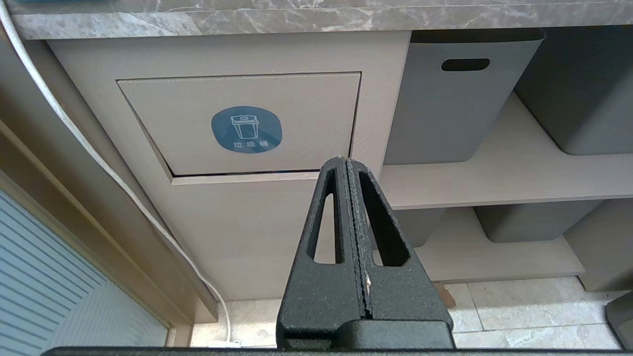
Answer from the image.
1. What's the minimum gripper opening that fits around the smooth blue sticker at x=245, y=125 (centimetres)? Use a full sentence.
The real width of the smooth blue sticker at x=245, y=125 is roughly 9.9 cm.
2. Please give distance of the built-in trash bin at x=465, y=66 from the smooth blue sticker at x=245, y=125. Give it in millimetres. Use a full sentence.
Between the built-in trash bin at x=465, y=66 and the smooth blue sticker at x=245, y=125, the distance is 382 mm.
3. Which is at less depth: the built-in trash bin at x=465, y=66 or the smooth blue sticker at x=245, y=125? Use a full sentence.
In the depth comparison of the built-in trash bin at x=465, y=66 and the smooth blue sticker at x=245, y=125, the closer one is the smooth blue sticker.
